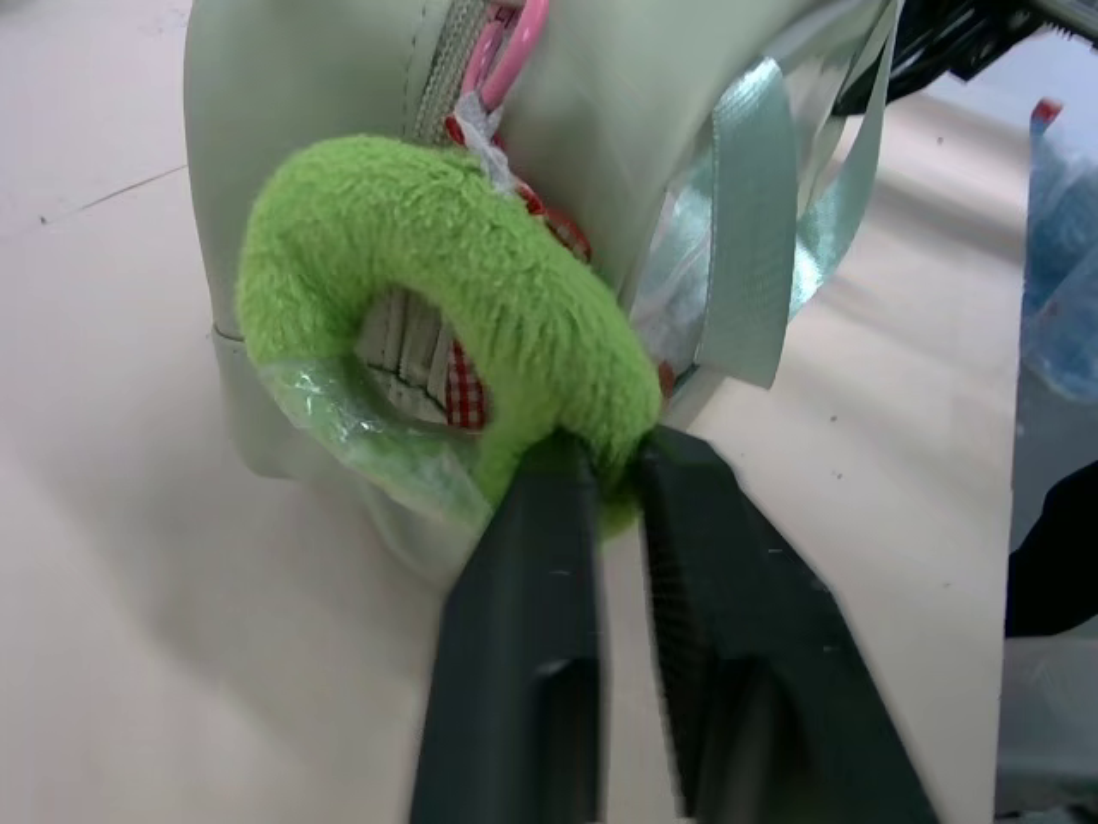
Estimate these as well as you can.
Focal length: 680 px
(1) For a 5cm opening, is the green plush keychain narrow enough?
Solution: no
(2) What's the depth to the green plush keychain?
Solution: Somewhere near 9.2cm.
